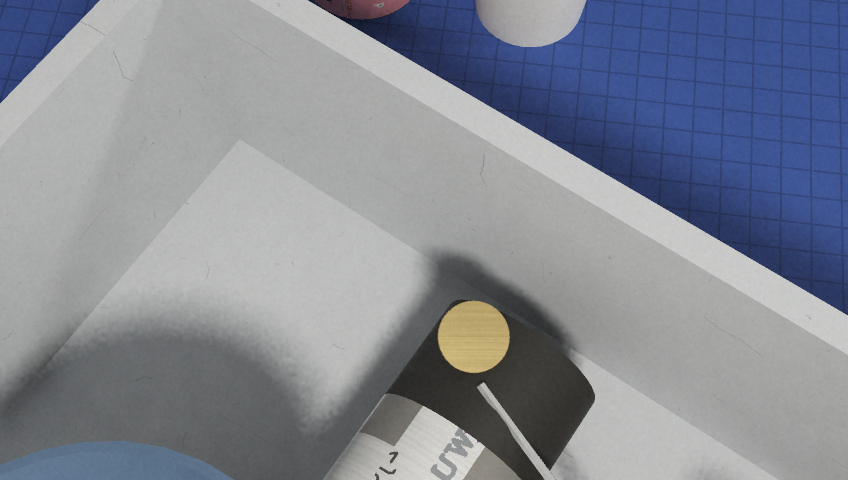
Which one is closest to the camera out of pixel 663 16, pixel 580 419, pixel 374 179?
pixel 580 419

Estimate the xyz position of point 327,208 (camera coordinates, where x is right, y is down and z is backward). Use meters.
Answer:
(-0.038, -0.013, -0.443)

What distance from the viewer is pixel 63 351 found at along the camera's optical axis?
1.378 ft

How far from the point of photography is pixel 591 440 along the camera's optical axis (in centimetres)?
40.4

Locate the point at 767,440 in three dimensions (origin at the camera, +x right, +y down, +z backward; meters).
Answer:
(0.116, 0.068, -0.375)

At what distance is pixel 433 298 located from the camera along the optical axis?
42.7cm

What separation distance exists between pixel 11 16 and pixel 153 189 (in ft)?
0.430

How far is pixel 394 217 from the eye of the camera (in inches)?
16.52

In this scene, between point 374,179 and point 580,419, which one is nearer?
point 580,419

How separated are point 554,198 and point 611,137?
5.57 inches

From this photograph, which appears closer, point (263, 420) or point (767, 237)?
point (263, 420)

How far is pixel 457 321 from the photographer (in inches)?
13.87

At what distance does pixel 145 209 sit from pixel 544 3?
0.575ft

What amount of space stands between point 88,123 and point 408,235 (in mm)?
129

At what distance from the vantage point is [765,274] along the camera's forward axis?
11.96 inches

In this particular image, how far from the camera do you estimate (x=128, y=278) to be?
432mm

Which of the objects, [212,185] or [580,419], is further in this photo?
[212,185]

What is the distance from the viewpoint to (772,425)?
362 millimetres

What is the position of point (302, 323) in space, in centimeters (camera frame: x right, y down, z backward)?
(-4.6, 3.2, -42.4)

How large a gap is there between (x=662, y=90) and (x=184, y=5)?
206 mm

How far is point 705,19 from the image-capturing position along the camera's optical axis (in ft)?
1.577

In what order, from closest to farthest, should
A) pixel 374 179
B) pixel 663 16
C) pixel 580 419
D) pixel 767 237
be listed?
pixel 580 419, pixel 374 179, pixel 767 237, pixel 663 16

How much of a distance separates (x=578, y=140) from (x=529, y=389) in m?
0.140
